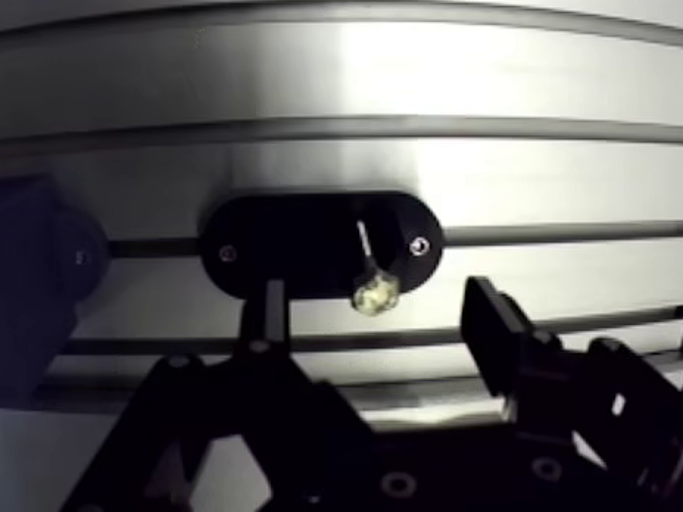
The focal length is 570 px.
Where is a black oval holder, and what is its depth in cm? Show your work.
Position in the image: (284, 237)
Endpoints: (199, 249), (443, 242)
Apparent span = √((443 − 199)² + (249 − 242)²) = 244 px
Physical span ≈ 10.3 cm
Distance from the camera = focal length × physical span ÷ apparent span = 570 × 10.3 ÷ 244 = 24.1 cm
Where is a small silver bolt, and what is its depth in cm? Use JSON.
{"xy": [418, 246], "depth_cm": 23.3}
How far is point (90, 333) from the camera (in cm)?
26.2
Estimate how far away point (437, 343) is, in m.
0.26
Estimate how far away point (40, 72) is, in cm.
22.4
